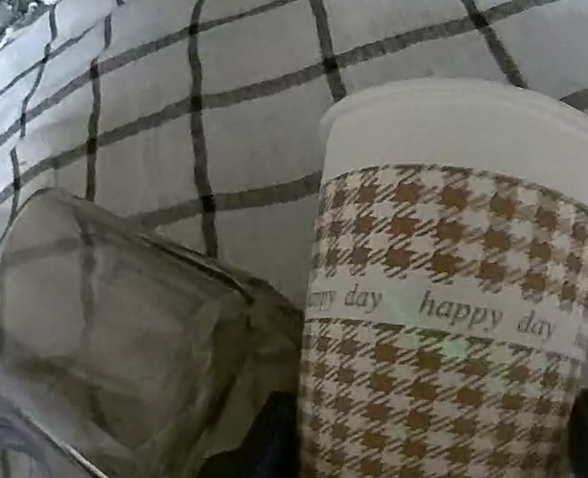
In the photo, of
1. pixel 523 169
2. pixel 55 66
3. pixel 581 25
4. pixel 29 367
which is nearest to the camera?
pixel 523 169

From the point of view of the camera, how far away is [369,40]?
0.676ft

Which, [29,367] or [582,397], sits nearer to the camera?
[582,397]

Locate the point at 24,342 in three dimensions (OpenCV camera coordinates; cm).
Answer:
(-7.6, 2.6, 13.7)

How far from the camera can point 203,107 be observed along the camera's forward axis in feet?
0.739

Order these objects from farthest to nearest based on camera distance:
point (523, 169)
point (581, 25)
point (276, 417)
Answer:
point (581, 25) → point (276, 417) → point (523, 169)

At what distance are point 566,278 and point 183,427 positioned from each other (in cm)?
8.1

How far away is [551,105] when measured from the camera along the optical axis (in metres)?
0.085

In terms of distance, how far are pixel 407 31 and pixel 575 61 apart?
66 mm

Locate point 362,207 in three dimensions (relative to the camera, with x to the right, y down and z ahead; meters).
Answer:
(0.012, -0.006, 0.096)

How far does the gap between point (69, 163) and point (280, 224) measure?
12.8cm

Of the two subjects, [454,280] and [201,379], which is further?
[201,379]

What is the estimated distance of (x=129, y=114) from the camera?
0.245m

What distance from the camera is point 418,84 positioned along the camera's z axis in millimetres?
92

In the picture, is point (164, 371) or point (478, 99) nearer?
point (478, 99)

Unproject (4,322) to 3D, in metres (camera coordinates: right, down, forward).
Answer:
(-0.085, 0.022, 0.143)

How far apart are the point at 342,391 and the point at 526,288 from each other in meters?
0.036

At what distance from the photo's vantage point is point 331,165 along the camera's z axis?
0.353ft

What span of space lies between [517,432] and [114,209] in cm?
18.2

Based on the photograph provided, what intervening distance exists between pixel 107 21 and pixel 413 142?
0.269m

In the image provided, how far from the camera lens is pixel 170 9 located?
273 millimetres

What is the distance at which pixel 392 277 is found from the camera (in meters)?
0.090

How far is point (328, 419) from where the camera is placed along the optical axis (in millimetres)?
95
